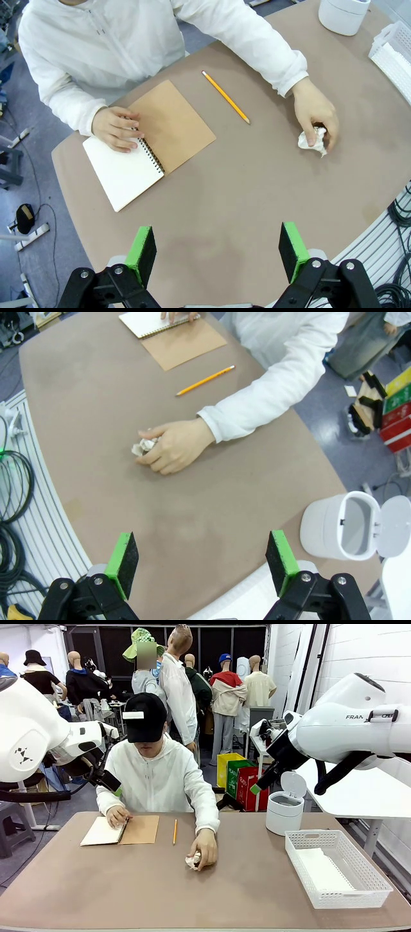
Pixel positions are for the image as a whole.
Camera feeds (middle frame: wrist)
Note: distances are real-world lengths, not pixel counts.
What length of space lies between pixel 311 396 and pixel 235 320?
1.333 meters

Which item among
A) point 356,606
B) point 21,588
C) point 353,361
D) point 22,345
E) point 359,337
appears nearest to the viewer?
point 356,606

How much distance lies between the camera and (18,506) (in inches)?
20.64

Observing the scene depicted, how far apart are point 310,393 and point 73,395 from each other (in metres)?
1.735

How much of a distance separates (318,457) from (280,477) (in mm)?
127

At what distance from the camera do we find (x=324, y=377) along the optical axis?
1768 millimetres

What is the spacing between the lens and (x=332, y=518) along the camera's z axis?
380 millimetres

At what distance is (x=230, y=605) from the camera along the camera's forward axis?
1.405 feet

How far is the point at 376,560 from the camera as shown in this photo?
0.501 meters

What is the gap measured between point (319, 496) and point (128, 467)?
1.455ft

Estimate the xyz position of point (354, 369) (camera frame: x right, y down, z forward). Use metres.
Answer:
(1.324, -0.928, 1.650)

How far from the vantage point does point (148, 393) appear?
1.691ft

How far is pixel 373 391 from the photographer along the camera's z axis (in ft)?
6.073

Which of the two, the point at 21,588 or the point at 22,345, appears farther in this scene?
the point at 22,345

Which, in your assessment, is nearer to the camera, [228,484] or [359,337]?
[228,484]

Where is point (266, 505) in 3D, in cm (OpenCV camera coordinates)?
(13.0, 7.0, 49.2)

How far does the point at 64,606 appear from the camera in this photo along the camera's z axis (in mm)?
71

